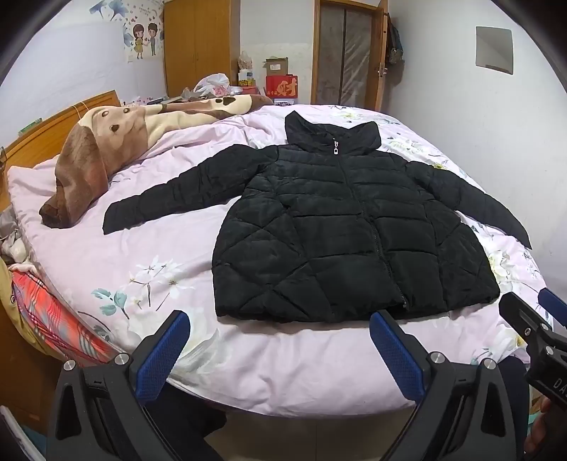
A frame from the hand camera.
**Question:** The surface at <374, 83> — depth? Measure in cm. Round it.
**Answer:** 186 cm

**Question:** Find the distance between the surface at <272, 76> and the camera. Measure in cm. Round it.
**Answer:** 214 cm

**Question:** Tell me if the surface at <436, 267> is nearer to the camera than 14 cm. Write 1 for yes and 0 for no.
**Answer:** 0

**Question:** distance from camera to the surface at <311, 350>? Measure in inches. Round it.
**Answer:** 9 in

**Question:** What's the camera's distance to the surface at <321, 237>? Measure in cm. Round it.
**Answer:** 35 cm

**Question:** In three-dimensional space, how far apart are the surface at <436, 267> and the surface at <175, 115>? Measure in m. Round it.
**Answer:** 1.10 m

